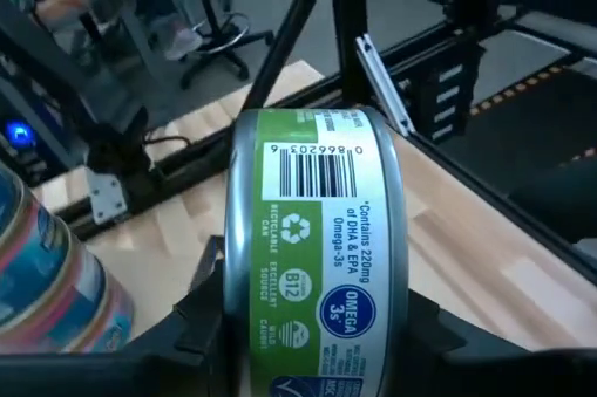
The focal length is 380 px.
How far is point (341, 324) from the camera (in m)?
0.066
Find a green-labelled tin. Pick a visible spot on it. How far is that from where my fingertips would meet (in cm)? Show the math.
Where the fingertips would meet: pixel (292, 280), depth ~ 11.0 cm
Green-labelled tin: pixel (318, 258), depth ~ 6.4 cm
Ahead = object depth - fingertip depth = 6.4 - 11.0 = -4.6 cm
Right of the fingertips ~ 0.0 cm
Down from the fingertips ~ -1.2 cm
Straight-line distance = sqrt(ahead**2 + right**2 + down**2) = sqrt((-4.6)**2 + 0.0**2 + (-1.2)**2) = 4.8 cm
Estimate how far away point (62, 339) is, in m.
0.222
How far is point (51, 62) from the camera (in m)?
0.430
